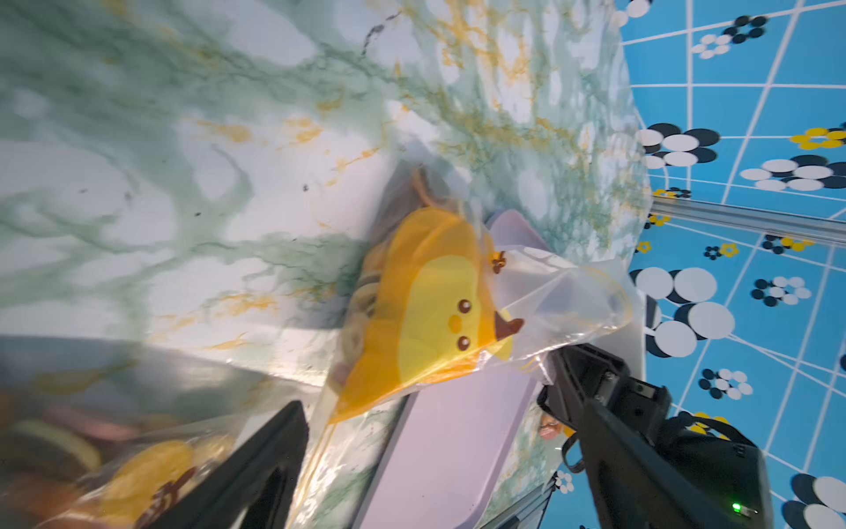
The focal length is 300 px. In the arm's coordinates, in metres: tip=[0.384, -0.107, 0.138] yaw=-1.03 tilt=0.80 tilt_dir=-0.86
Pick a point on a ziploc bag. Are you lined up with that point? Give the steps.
Ziploc bag: at (92, 471)
Spot straight below the gripper: (289, 286)
Offset right in the picture ≈ -0.086 m
Offset up in the picture ≈ -0.031 m
Picture right, in the arm's axes = (cos(yaw), sin(yaw)) = (cos(-1.03), sin(-1.03)) = (0.515, -0.857)
Picture up, in the arm's axes = (-sin(yaw), cos(yaw)) = (0.857, 0.515)
Move = offset right × picture right + offset up × picture up = -0.086 × (0.515, -0.857) + (-0.031) × (0.857, 0.515) = (-0.071, 0.058) m
Target = tip + move = (0.384, -0.107) + (-0.071, 0.058) = (0.313, -0.049) m
Distance to move = √((-0.071)² + 0.058²) = 0.092 m
Lined up (within 0.02 m)? 0.092 ≥ 0.02, so no
